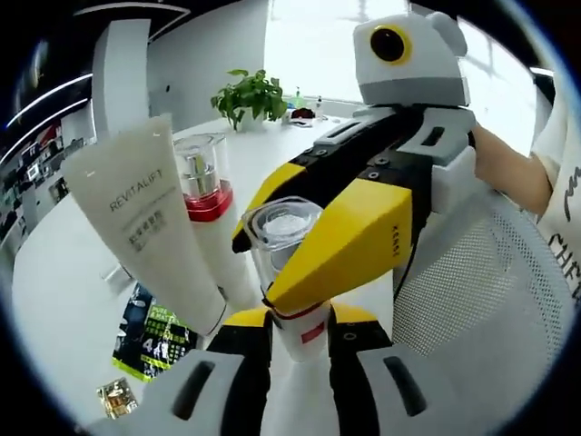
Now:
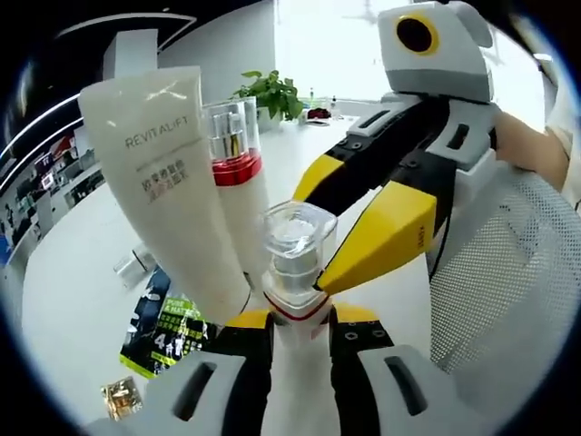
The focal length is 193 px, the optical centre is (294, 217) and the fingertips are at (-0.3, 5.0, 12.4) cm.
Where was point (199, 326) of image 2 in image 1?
[182, 332]
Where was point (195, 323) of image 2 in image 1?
[178, 329]
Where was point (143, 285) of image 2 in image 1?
[130, 291]
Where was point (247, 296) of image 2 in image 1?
[223, 307]
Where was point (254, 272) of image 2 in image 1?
[229, 286]
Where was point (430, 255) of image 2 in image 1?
[398, 271]
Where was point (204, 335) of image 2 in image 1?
[187, 340]
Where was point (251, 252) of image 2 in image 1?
[225, 271]
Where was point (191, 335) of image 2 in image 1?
[175, 340]
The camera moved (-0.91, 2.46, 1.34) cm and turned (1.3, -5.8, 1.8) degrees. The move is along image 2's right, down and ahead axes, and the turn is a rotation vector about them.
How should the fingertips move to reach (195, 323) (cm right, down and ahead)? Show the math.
Same point in image 1: (178, 329)
Lens distortion: too large to triangulate
Depth ≈ 14.1 cm
Right of the camera ≈ -9.2 cm
Down from the camera ≈ 9.9 cm
Offset = (right, down, depth) - fingertips = (-9.2, 9.9, 14.1) - (-0.3, 5.0, 12.4) = (-8.9, 4.9, 1.7) cm
Between the fingers? no
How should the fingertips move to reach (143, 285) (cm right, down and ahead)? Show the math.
Same point in image 1: (130, 291)
Lens distortion: too large to triangulate
Depth ≈ 17.3 cm
Right of the camera ≈ -18.8 cm
Down from the camera ≈ 8.5 cm
Offset = (right, down, depth) - fingertips = (-18.8, 8.5, 17.3) - (-0.3, 5.0, 12.4) = (-18.5, 3.5, 4.9) cm
Between the fingers? no
